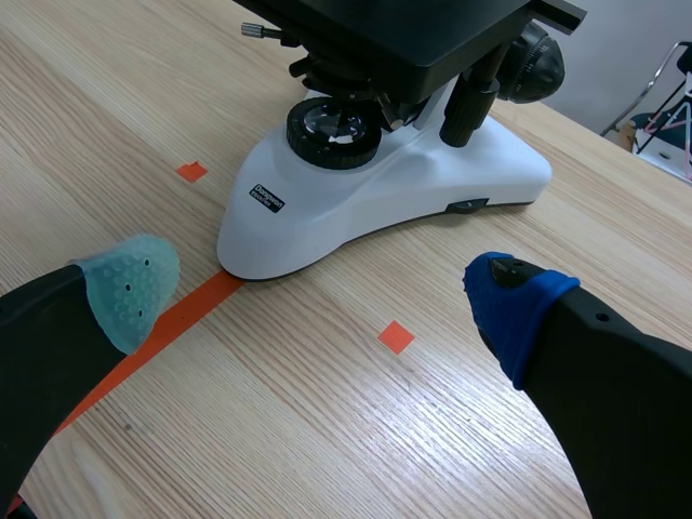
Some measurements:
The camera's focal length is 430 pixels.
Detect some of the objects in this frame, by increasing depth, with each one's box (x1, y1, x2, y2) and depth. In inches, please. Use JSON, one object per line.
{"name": "orange tape strip", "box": [56, 271, 243, 434], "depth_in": 11.0}
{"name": "orange tape square", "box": [378, 321, 414, 355], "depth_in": 11.8}
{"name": "white and black microscope", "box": [217, 0, 586, 280], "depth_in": 12.7}
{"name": "orange tape square", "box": [176, 161, 208, 183], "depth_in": 13.8}

